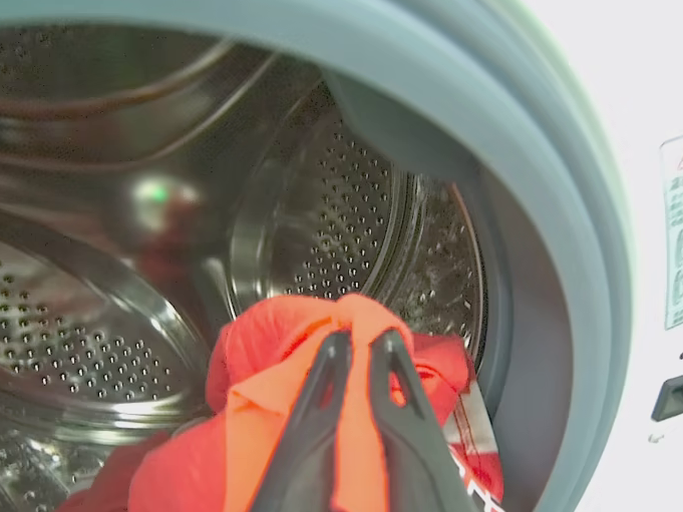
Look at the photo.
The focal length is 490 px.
(1) distance the point at (616, 161) and the point at (523, 461)
Measure in m.
Solution: 0.133m.
(2) Say the depth of the point at (451, 38). Measure in m.
Solution: 0.093m.
(3) How far back from the lens is the point at (567, 236) (m)?
Solution: 0.124m.
(4) Has the point at (616, 161) got more than 0.2m of space between it and the camera?
Solution: No.
(5) Tell me how far into the scene the point at (652, 251) sits, measured from the camera. Measure in m.
Solution: 0.144m.
